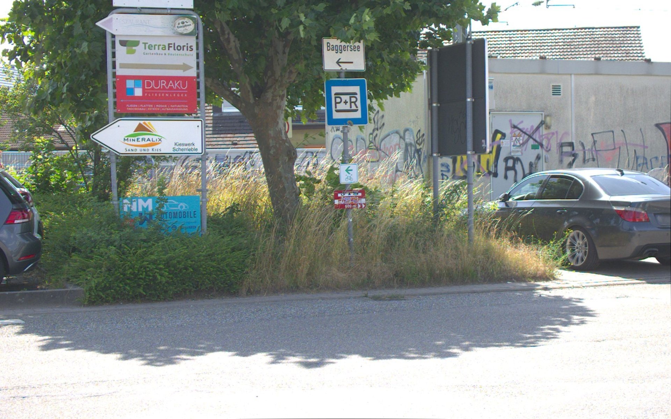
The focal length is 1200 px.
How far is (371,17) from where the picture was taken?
14.0 metres

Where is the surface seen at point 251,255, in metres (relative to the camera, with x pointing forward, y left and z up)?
(14.09, 0.97, -0.59)

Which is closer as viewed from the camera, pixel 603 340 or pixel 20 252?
pixel 603 340

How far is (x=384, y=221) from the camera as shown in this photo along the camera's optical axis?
17.2m

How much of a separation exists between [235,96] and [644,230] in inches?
234

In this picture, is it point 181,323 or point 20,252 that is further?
point 20,252

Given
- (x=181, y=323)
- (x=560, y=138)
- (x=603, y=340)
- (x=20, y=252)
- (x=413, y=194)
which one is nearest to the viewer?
(x=603, y=340)

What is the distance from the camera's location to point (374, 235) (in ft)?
53.2

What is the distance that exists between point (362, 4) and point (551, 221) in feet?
15.2

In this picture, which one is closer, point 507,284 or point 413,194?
point 507,284

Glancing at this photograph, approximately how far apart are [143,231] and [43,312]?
6.29ft

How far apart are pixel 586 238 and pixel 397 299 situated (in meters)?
4.04

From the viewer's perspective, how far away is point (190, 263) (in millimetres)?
13681

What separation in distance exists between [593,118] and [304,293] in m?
11.8

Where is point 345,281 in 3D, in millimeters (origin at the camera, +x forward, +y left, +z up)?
(14379, -146, -915)

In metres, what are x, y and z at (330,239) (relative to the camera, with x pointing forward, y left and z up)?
(15.04, 0.03, -0.43)

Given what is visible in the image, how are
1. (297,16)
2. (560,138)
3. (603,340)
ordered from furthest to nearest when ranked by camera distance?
(560,138) > (297,16) > (603,340)

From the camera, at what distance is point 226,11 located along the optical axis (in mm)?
15005

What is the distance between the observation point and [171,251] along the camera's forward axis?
44.3ft

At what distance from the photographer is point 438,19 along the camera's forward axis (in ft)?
48.7

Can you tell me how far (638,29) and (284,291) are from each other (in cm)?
5688

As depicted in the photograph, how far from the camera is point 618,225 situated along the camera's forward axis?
16404mm

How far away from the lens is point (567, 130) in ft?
78.4
